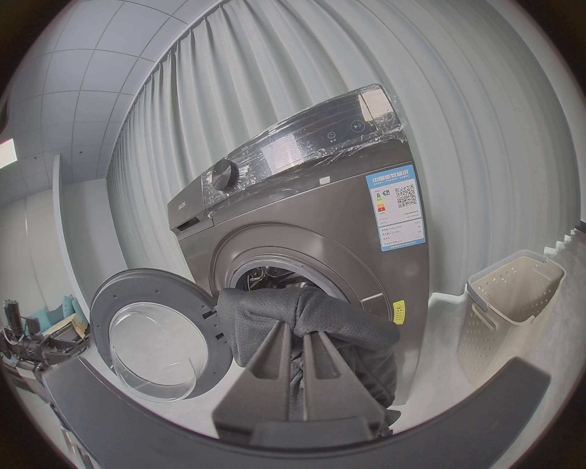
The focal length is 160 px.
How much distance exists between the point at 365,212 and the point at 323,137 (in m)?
0.12

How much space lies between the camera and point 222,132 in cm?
85.7

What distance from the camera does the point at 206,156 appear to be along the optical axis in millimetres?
914

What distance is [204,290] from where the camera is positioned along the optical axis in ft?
1.30

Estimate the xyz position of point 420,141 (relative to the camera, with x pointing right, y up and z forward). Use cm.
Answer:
(58.8, 43.3, 55.3)

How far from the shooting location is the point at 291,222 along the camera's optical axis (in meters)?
0.26

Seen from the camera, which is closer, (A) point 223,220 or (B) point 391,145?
(B) point 391,145

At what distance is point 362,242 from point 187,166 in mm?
1315

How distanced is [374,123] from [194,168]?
1181 millimetres

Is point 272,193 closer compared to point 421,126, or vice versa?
point 272,193

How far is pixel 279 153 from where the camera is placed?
9.02 inches

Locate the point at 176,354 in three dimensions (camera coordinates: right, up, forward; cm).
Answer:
(-34.0, -34.7, 32.4)

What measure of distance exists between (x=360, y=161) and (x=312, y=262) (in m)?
0.18

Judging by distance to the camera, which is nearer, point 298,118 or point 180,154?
point 298,118

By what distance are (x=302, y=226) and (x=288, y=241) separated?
0.05 metres

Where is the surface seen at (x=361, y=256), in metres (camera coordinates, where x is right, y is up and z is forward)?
(0.104, -0.035, 0.233)

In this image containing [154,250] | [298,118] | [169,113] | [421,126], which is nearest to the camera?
[298,118]

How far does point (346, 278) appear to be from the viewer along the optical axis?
0.26m

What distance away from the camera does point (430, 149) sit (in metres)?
0.54

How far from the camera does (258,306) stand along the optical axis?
0.295ft

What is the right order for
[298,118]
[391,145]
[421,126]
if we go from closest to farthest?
[391,145] → [298,118] → [421,126]

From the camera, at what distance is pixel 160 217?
4.218ft

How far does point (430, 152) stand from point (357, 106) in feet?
2.27
